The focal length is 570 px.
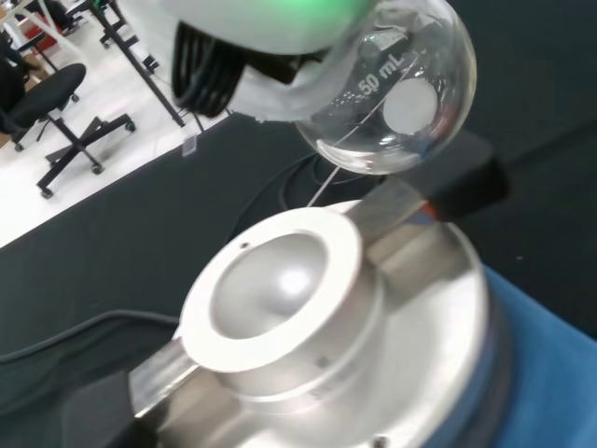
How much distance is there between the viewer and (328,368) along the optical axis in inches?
7.52

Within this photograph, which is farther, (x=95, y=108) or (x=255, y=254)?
(x=95, y=108)

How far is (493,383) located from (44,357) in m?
0.443

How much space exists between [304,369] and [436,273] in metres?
0.062

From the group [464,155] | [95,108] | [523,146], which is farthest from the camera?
[95,108]

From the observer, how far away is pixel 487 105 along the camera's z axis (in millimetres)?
466

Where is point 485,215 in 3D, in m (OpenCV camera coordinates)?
(0.121, -0.006, 0.376)

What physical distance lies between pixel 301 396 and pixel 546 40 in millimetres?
425

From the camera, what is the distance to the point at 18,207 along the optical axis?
12.540 feet

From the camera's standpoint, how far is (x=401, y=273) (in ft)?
0.725

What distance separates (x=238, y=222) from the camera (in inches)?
20.64

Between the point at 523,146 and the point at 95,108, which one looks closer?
the point at 523,146

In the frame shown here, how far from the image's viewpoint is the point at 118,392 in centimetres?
21.6

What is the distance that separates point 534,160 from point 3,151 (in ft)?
17.742

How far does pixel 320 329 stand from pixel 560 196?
0.777 ft

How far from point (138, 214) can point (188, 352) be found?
46.3 centimetres

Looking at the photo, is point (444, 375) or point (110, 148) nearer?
point (444, 375)

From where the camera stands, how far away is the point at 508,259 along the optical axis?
1.115 ft

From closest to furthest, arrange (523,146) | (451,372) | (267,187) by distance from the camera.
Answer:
(451,372) → (523,146) → (267,187)

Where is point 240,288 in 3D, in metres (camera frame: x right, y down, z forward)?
(-0.024, 0.025, 0.225)

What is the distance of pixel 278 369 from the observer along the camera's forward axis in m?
0.187

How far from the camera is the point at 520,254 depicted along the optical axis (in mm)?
338

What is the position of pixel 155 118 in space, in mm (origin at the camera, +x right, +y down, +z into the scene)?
(-936, -687, 3673)
